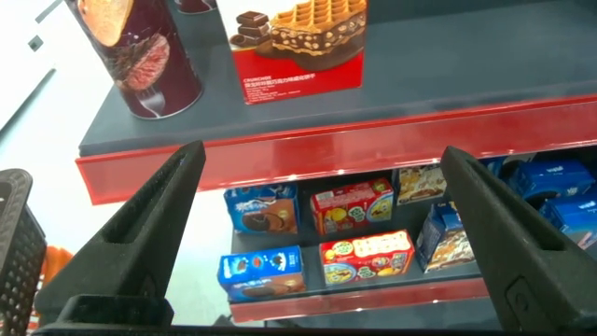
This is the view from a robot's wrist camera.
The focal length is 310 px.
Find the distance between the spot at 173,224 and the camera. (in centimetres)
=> 9.7 cm
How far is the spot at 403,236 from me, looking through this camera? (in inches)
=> 19.8 in
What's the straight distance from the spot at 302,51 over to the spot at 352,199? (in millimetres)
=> 378 mm
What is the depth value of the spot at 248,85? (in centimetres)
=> 23.7 cm
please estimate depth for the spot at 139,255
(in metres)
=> 0.076 m
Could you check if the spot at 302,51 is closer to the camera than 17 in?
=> yes
